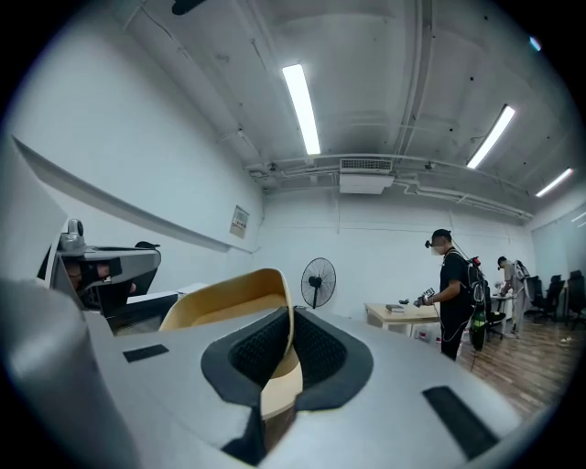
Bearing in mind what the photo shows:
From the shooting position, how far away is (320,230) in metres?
2.79

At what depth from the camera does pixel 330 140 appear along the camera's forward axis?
2084 mm

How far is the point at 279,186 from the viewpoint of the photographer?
3135 mm

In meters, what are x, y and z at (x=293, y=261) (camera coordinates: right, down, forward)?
(0.005, 0.512, 2.769)

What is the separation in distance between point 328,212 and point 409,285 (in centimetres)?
214.6

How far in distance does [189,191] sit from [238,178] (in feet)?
3.47

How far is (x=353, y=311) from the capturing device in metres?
2.19

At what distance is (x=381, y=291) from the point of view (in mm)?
2158

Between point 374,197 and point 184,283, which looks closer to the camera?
point 184,283

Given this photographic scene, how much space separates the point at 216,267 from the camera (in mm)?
2175

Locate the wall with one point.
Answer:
[165,165]

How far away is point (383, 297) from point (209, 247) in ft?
10.24

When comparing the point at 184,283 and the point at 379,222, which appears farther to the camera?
the point at 379,222

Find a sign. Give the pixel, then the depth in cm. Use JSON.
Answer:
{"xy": [239, 220], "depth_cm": 252.7}

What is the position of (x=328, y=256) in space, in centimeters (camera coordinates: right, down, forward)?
(67.8, 39.9, 260.5)

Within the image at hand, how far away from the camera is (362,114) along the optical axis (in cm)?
152.5

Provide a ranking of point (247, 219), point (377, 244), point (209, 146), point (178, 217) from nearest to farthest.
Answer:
point (178, 217) < point (209, 146) < point (377, 244) < point (247, 219)

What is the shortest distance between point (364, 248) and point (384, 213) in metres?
0.84

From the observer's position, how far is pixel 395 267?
2.19m
